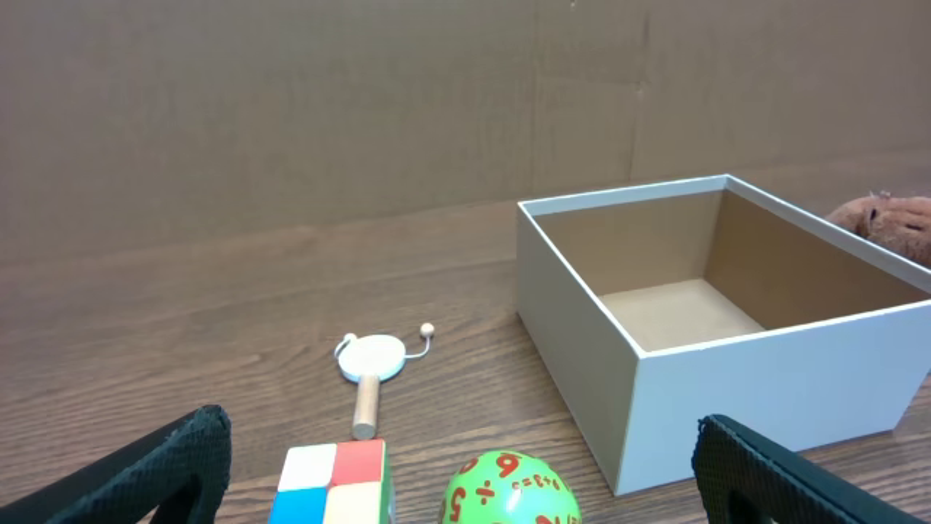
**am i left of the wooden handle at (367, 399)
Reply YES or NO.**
NO.

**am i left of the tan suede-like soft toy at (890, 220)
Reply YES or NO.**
YES.

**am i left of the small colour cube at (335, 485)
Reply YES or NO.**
NO.

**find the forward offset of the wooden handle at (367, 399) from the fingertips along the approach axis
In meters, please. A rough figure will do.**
0.17 meters.

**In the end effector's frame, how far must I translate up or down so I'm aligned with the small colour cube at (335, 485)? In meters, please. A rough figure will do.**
Down: 0.12 meters.

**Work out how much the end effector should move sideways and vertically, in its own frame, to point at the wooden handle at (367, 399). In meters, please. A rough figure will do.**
Left: 0.07 meters and down: 0.15 meters.

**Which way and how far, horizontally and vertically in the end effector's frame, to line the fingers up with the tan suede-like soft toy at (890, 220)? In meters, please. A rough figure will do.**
Right: 0.30 meters and down: 0.05 meters.

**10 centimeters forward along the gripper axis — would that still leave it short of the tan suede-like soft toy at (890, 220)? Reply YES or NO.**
YES.

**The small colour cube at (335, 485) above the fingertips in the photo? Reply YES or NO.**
NO.

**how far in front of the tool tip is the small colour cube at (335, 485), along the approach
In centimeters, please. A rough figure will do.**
8 centimeters.

